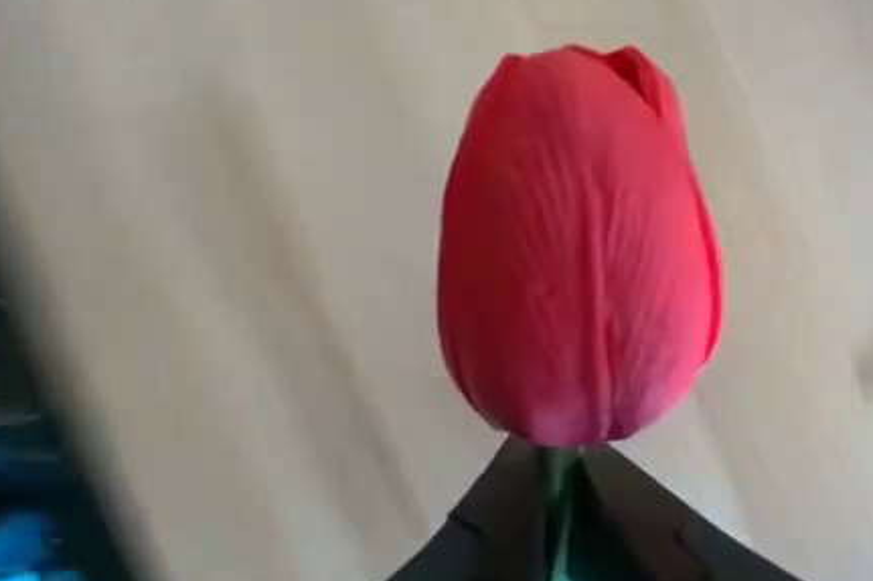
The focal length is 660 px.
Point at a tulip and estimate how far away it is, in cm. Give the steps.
Location: (578, 290)
Edge pixels: (579, 47), (579, 444)
Span in the image = 444 - 47 = 397 px
True span ≈ 4.8 cm
Depth = focal length * true span / span in the image = 660 * 4.8 / 397 = 8.0 cm
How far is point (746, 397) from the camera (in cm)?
19.0
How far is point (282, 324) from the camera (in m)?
0.200
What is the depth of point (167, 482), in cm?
20.7
